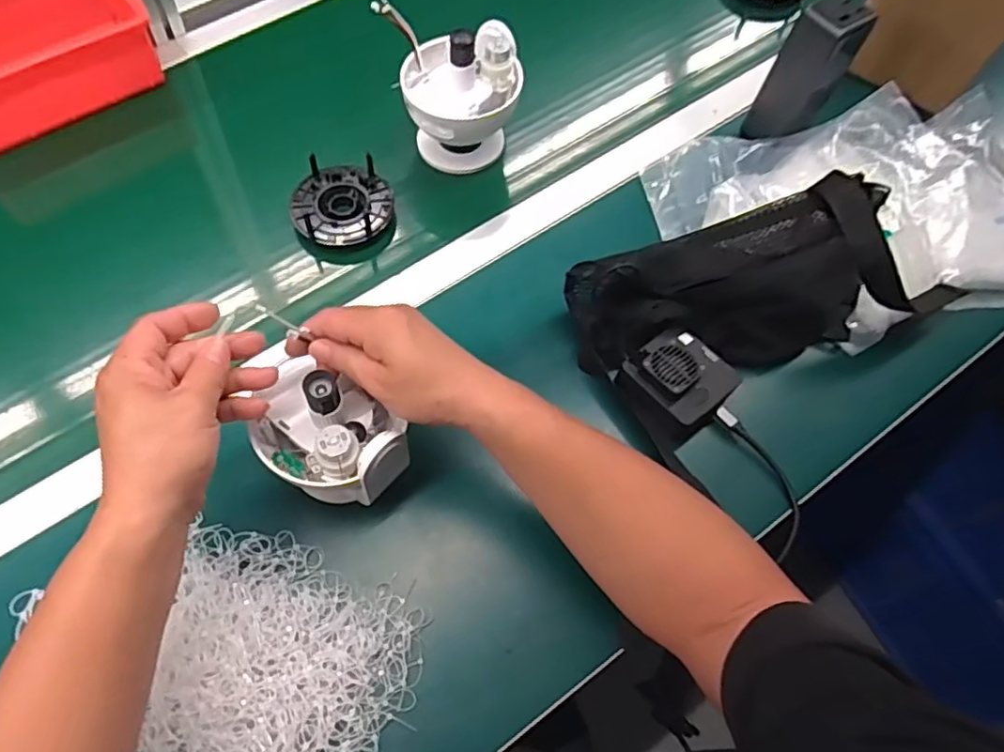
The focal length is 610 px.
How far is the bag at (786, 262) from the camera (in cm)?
52.2
